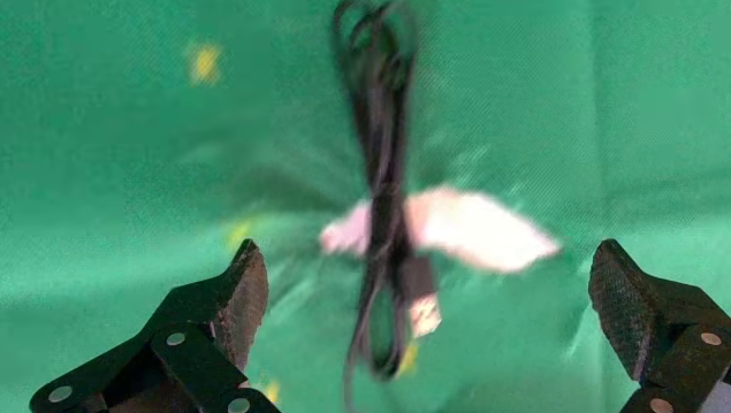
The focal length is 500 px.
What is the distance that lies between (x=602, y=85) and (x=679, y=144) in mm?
46

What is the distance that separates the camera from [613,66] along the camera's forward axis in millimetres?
212

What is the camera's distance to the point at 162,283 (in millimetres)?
204

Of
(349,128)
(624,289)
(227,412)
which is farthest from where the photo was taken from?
(349,128)

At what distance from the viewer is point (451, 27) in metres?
0.205

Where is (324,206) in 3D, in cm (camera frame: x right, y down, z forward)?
(-1.7, 0.0, 20.6)

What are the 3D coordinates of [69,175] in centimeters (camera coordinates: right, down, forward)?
(-11.3, -1.2, 19.8)

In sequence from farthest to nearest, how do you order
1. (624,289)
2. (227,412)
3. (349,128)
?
(349,128) → (624,289) → (227,412)

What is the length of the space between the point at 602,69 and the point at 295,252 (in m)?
0.152

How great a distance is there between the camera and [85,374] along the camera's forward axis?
0.314 feet

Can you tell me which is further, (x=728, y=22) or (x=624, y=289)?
(x=728, y=22)

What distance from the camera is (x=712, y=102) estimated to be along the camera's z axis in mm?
217

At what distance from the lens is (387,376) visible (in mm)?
216

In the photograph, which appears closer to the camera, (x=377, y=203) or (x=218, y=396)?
(x=218, y=396)

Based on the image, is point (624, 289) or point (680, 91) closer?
point (624, 289)

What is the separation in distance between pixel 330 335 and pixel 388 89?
105 millimetres

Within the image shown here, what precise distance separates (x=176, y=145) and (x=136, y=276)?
0.179ft

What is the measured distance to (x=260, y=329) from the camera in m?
0.209

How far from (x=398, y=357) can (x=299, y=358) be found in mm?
42

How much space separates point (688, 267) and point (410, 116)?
0.148 metres

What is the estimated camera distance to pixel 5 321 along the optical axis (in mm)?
201

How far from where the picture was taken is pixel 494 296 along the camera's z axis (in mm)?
217

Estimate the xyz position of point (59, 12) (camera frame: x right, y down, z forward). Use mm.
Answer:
(-113, -72, 193)
